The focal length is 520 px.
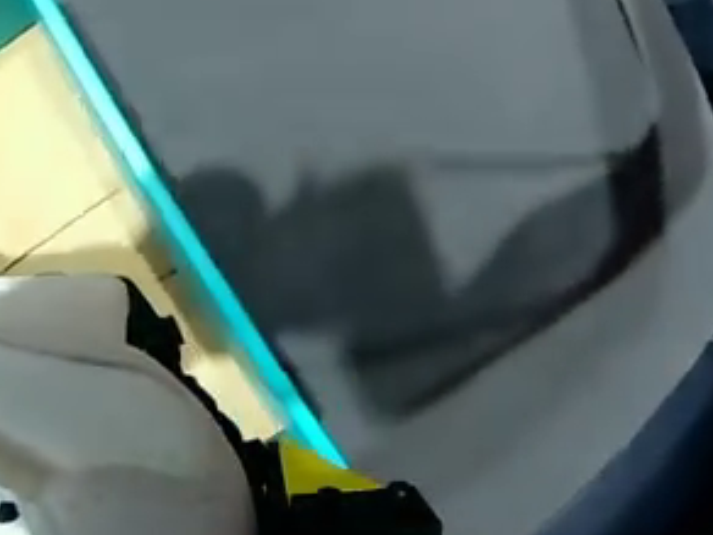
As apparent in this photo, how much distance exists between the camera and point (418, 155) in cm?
40.1

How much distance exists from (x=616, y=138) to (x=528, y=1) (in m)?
0.16

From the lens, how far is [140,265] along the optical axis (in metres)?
0.33

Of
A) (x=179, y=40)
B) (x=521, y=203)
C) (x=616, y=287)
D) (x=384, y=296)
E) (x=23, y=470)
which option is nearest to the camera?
(x=23, y=470)

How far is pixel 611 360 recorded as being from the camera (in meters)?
0.49

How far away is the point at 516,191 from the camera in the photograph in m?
0.43

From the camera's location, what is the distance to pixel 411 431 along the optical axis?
1.369ft

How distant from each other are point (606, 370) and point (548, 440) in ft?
0.32

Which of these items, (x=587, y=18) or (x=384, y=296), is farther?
(x=587, y=18)

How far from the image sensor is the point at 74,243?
1.032 feet

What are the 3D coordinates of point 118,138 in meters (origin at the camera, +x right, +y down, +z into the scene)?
(-0.102, -0.057, 0.202)

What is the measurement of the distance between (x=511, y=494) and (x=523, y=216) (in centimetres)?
26.6

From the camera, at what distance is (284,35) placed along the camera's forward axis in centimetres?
36.0

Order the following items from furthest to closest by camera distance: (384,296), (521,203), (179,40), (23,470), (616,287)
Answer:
(616,287), (521,203), (384,296), (179,40), (23,470)

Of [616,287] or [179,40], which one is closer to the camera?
[179,40]

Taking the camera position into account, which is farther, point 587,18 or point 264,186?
point 587,18

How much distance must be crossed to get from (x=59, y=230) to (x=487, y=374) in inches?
14.18

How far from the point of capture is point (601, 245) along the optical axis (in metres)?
0.47

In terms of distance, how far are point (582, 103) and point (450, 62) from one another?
15.3 centimetres

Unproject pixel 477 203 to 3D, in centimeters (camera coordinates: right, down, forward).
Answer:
(10.2, -5.2, 42.1)

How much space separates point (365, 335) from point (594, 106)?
32.3 cm

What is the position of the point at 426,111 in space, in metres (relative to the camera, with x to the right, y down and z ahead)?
(0.059, -0.124, 0.401)

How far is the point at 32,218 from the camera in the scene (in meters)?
0.30
